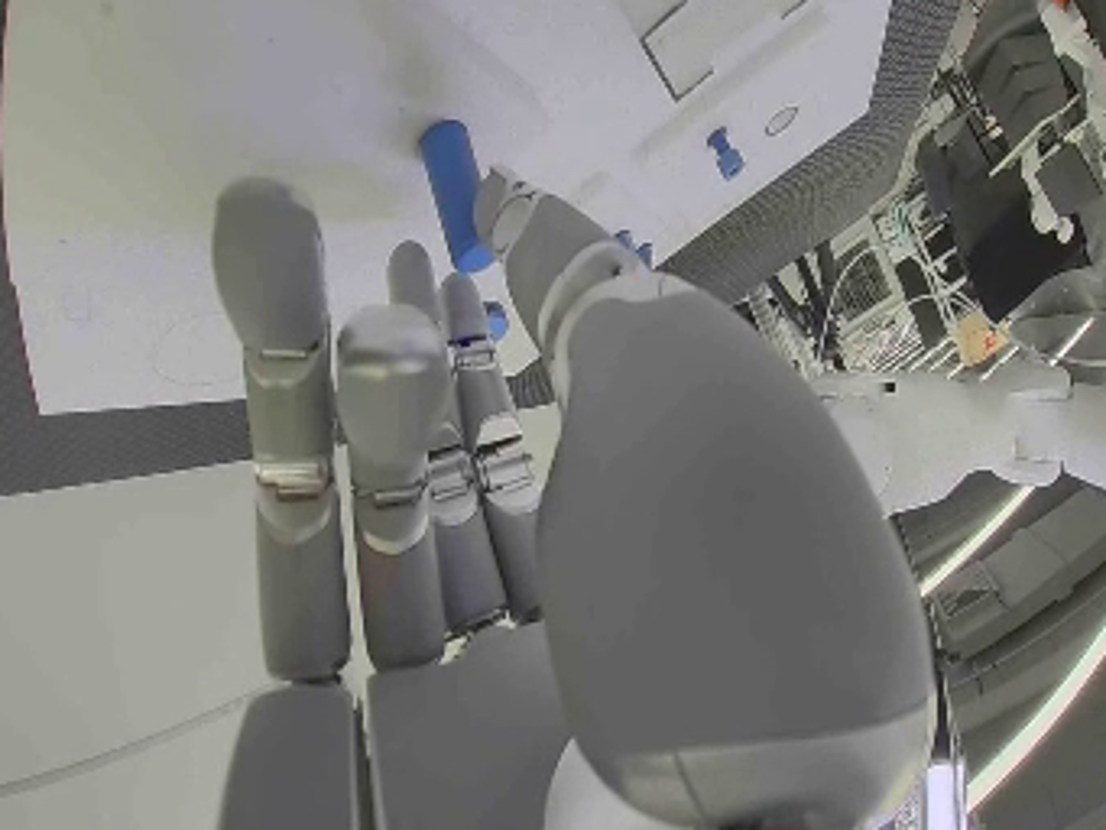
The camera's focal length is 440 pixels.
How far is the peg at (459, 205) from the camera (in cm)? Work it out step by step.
True size ≈ 4.7 cm
Endpoints: (438, 121), (476, 272)
Size in the image = √((476 - 438)² + (272 - 121)²) = 156 px
Distance from the camera = focal length · true size / size in the image = 440 · 4.7 / 156 = 13.3 cm
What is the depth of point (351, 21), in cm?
9.3
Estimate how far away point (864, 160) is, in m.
0.383
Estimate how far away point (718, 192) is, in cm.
29.2
